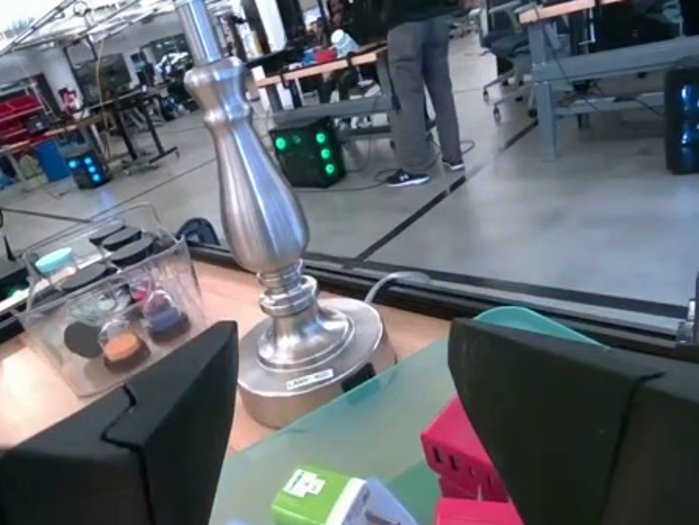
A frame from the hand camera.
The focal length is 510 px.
The actual distance between the spot at <609, 42> and the spot at <679, 146> is close to 0.65 meters.
Measured from the camera, the spot at <679, 146> is 2.46 meters away.
The photo places the spot at <626, 58> at a depth of 2.64 meters.
The nearer to the camera, of the spot at <571, 21> and the spot at <425, 167>, is the spot at <571, 21>.
The estimated depth of the spot at <370, 510> from the camera is 0.23 meters.
The spot at <610, 66> sits 2.70 meters from the camera.
